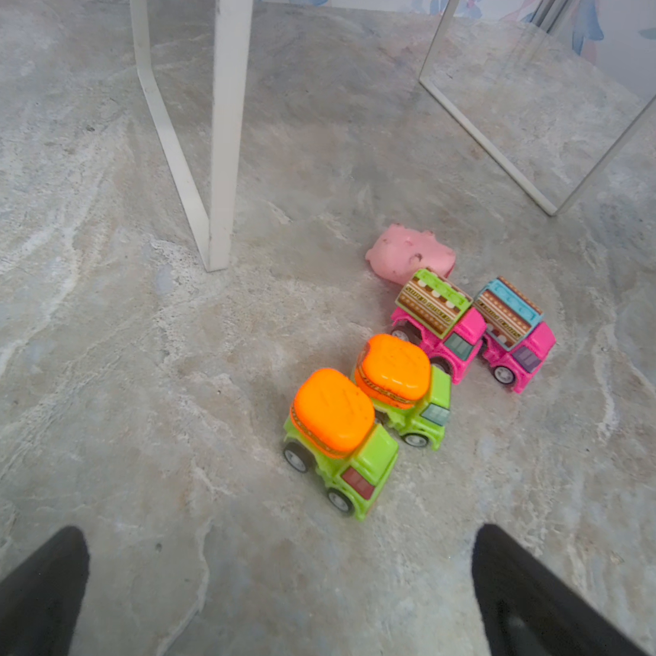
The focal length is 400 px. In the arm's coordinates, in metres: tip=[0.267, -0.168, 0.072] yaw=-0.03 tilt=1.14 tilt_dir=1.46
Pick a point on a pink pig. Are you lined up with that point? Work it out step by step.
Pink pig: pixel (405, 251)
Going straight down, the gripper lands at: (247, 584)
Error right in the image ≈ 0.080 m
Error up in the image ≈ 0.147 m
Image right, in the arm's axes = (cos(yaw), sin(yaw)) = (cos(-0.03), sin(-0.03)) = (1.000, -0.030)
Image up, in the arm's axes = (-sin(yaw), cos(yaw)) = (0.030, 1.000)
Move = error right * image right + error up * image up = 0.080 * (1.000, -0.030) + 0.147 * (0.030, 1.000) = (0.084, 0.145) m
Goal = tip + move = (0.267, -0.168) + (0.084, 0.145) = (0.351, -0.023) m
Length of the move = sqrt(0.084^2 + 0.145^2) = 0.168 m
Lined up (within 0.02 m)? 0.168 >= 0.02, so no
